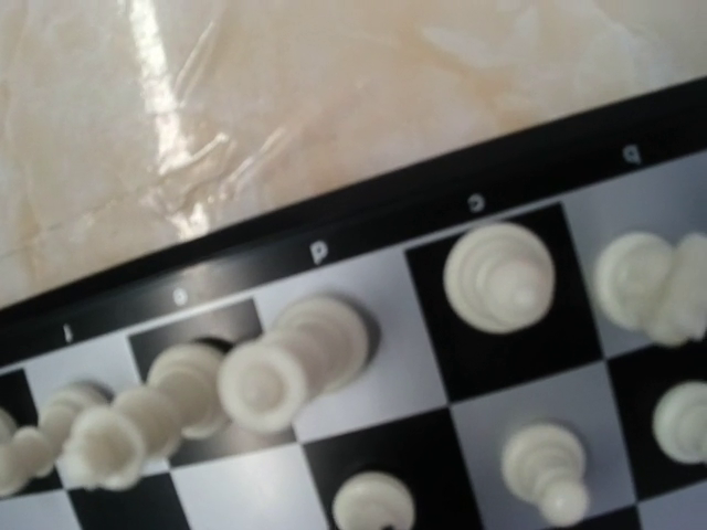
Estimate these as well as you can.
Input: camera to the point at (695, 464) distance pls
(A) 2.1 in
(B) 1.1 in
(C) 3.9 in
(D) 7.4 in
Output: C
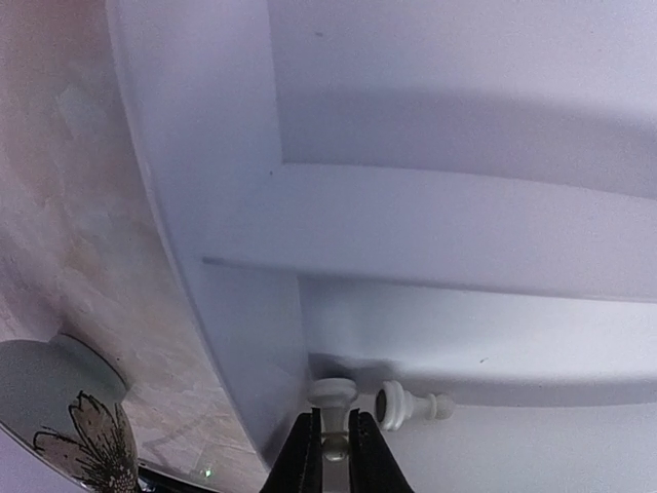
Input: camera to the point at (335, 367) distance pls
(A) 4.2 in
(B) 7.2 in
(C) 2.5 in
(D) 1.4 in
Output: A
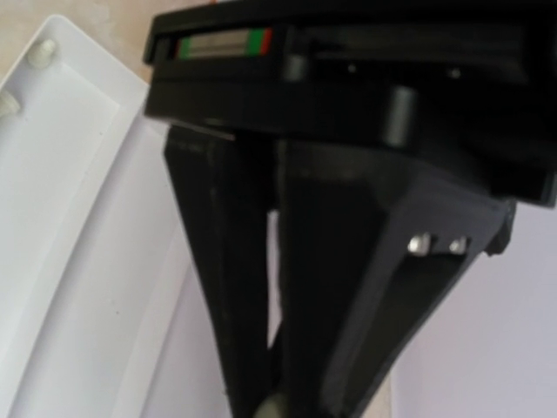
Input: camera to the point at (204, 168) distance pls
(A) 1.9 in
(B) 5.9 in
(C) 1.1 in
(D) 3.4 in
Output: D
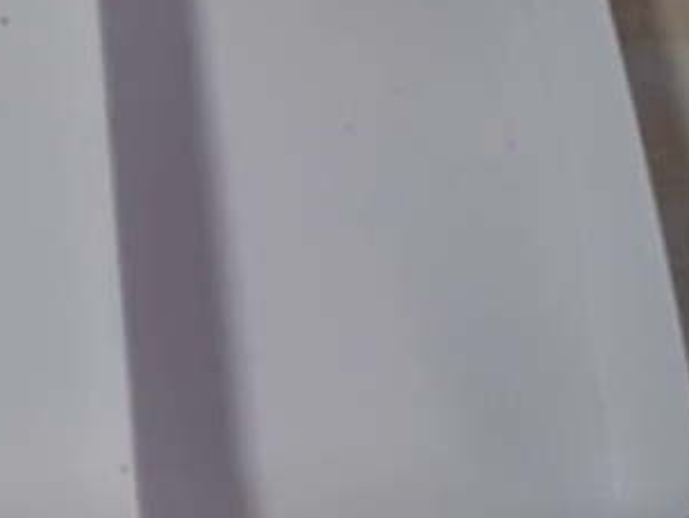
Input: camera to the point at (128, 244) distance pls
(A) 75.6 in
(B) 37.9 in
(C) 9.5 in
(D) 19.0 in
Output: C
